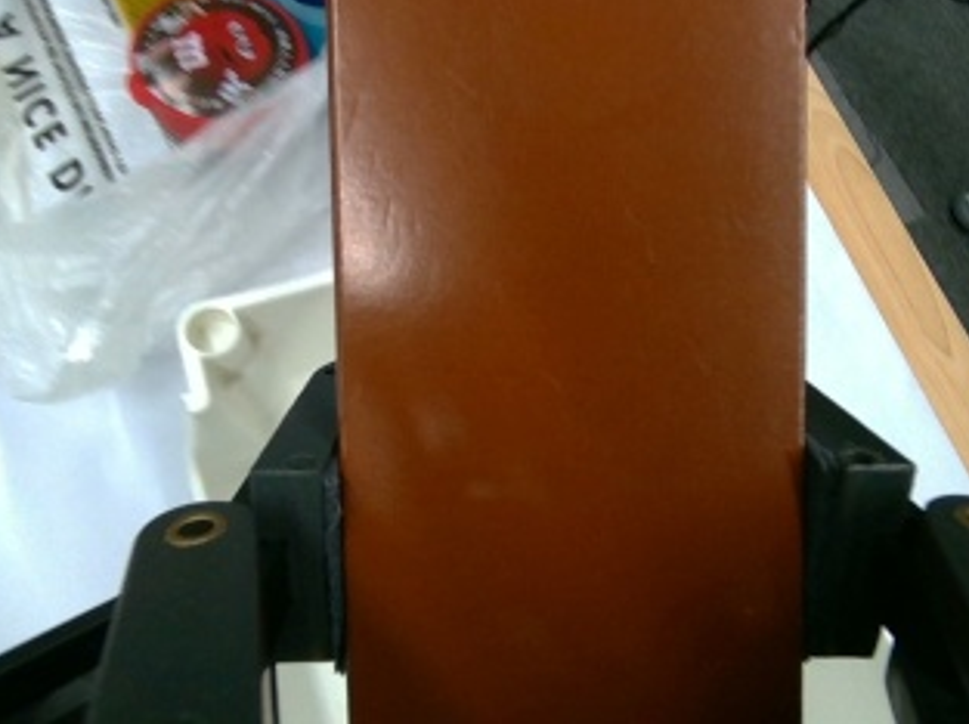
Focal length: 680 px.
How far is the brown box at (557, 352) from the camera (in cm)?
7.2
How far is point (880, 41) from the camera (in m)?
1.34
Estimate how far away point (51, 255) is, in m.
0.24
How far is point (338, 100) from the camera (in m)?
0.07
